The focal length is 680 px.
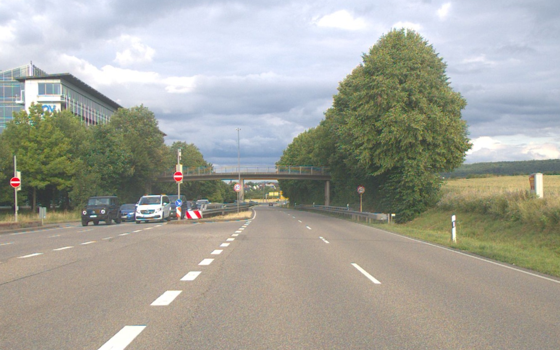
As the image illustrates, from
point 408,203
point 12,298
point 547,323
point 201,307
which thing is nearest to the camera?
point 547,323

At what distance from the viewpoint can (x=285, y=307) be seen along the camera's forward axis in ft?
31.8

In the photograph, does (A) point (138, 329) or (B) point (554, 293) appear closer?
(A) point (138, 329)

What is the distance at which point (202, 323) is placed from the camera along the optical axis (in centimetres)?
830

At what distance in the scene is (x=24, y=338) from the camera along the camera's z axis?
24.6 feet

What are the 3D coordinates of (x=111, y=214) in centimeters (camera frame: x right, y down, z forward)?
(-1186, 264, 4805)

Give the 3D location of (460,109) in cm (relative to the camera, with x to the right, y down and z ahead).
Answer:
(1319, -461, 4968)

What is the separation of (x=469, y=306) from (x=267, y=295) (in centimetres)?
314

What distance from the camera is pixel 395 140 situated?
46548mm

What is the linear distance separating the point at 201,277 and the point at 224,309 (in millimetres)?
3826

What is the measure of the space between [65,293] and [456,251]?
1295 cm

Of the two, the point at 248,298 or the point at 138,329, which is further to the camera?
the point at 248,298

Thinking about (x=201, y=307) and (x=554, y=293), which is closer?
(x=201, y=307)

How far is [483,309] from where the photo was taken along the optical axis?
9.62 meters

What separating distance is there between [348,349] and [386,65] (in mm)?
42428

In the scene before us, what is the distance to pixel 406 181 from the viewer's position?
4683 cm

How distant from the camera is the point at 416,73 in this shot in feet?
158

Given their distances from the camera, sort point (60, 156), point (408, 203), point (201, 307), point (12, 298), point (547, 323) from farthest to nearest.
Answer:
point (60, 156) > point (408, 203) > point (12, 298) > point (201, 307) > point (547, 323)

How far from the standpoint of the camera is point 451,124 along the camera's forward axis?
1885 inches

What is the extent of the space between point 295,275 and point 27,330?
6716mm

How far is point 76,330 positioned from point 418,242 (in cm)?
1846

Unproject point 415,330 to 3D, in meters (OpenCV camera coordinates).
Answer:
(1.61, 1.76, 7.98)

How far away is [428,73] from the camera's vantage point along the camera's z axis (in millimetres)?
49834
